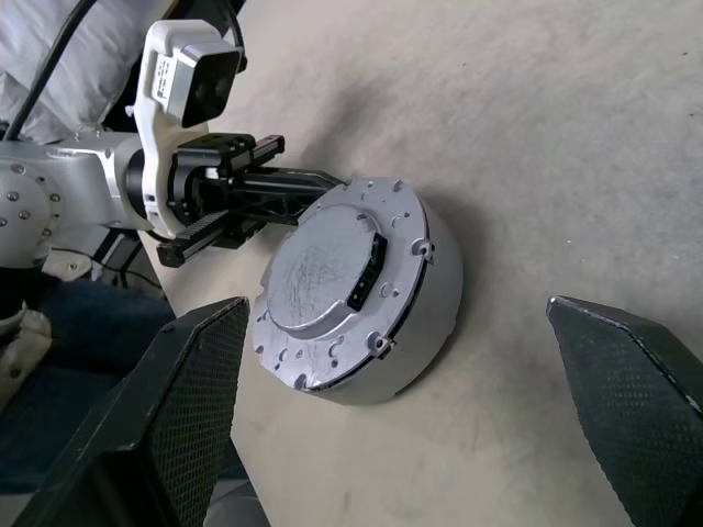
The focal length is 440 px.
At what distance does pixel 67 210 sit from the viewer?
10.07 inches

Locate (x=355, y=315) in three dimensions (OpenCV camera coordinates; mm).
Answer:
(3, 17, 145)

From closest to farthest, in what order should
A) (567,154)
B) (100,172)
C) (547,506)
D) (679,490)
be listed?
(679,490) < (547,506) < (567,154) < (100,172)

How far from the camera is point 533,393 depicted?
5.26 inches

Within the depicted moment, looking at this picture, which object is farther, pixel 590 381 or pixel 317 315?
pixel 317 315

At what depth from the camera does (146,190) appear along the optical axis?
0.230 metres

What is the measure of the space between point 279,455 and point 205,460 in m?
0.132

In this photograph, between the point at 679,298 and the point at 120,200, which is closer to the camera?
the point at 679,298

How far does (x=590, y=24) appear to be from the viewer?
18.3cm

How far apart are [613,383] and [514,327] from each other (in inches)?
2.81

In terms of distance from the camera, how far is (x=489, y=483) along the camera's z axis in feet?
0.432

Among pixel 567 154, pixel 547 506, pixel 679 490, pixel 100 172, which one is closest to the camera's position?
pixel 679 490

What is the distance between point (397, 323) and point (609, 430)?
0.218 ft

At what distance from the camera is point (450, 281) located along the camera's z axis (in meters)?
0.149

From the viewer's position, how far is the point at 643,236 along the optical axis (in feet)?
0.439

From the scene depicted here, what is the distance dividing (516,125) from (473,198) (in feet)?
0.124

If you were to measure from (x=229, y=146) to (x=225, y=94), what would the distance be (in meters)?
0.027

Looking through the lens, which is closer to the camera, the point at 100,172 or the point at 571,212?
the point at 571,212

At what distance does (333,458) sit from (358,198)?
0.350 feet

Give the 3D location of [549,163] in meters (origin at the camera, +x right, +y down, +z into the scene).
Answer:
(0.079, -0.040, 0.167)

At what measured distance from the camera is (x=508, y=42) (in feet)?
0.693

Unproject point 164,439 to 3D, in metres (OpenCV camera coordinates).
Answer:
(-0.026, 0.025, 0.060)

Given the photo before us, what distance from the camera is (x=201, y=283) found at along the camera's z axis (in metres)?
0.323
